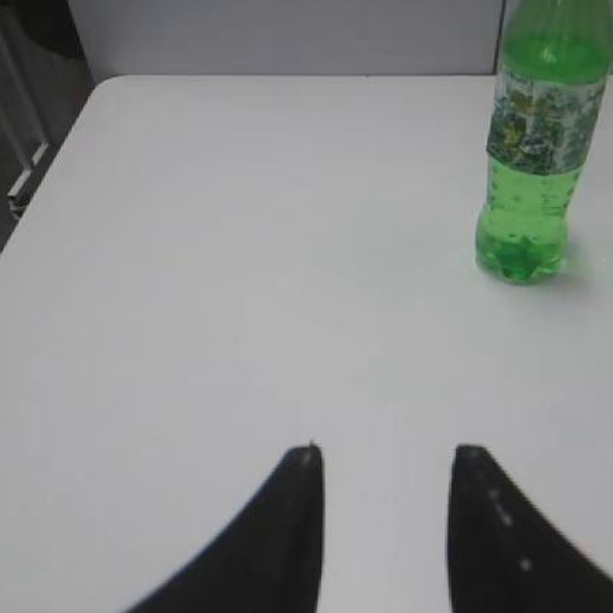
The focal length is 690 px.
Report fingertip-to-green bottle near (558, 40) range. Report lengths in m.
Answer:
0.327 meters.
